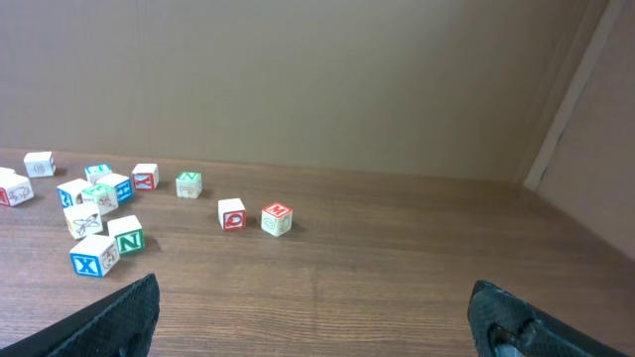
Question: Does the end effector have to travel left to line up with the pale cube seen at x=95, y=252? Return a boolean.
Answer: True

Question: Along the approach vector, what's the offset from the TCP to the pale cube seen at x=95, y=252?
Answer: Approximately 7.3 in.

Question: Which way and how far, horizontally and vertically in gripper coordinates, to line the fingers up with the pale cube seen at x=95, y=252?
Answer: 8.7 in left, then 5.1 in down.

